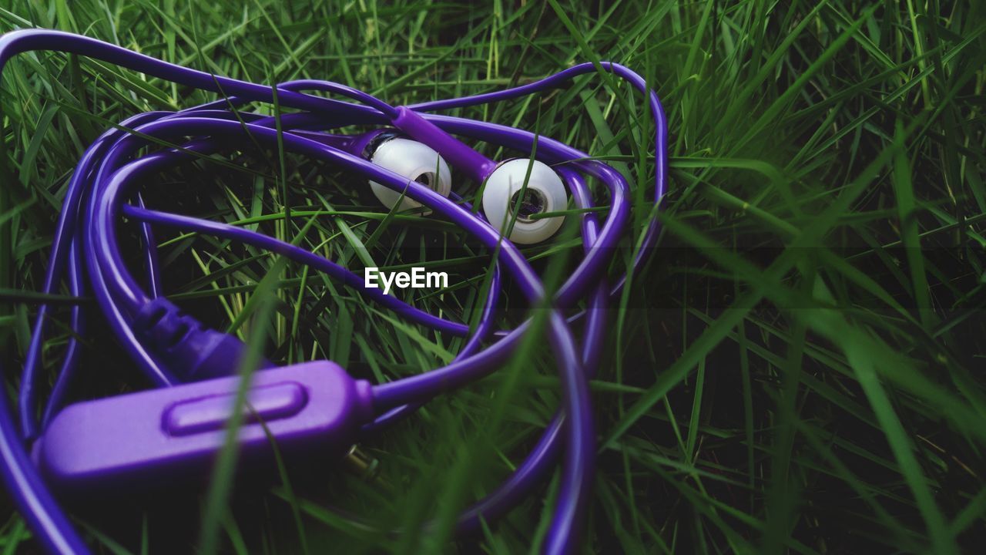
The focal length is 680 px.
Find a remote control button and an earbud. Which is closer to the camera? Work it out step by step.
Remote control button: at (224, 404), depth ~ 6.8 cm
Earbud: at (528, 204), depth ~ 9.5 cm
Depths: 6.8 < 9.5
Answer: remote control button
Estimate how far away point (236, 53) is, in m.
0.118
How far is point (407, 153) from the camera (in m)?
0.097
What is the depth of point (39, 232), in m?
0.089
